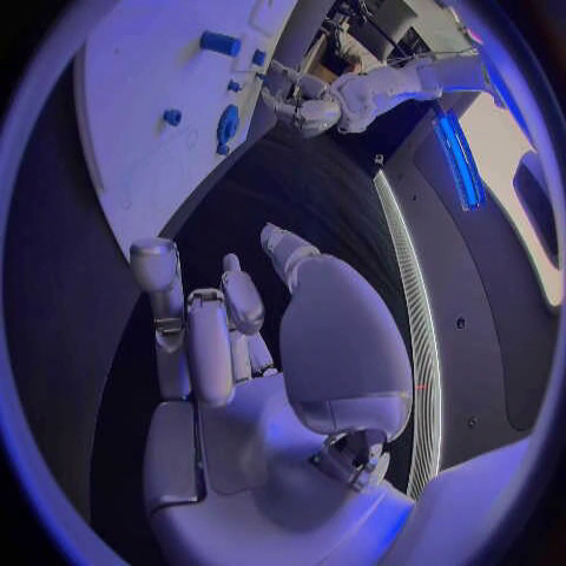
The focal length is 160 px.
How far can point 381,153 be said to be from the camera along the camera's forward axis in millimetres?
2341

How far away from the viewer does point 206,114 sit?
16.4 centimetres

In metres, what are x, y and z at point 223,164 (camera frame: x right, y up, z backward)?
(-0.141, 0.235, -0.342)

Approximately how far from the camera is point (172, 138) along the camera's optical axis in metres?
0.13

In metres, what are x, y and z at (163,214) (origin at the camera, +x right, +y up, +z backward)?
(-0.167, 0.078, -0.183)

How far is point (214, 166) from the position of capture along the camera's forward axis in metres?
0.28

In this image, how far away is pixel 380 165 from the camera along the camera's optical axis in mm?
2518

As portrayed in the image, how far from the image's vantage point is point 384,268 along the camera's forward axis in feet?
4.96

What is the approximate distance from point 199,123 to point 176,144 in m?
0.05

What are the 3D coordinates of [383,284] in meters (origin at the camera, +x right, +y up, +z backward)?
(1.032, -0.026, -1.374)

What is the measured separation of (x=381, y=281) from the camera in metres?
1.37

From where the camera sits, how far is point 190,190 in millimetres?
234

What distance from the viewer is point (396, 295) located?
147.9 cm

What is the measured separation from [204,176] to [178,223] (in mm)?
88
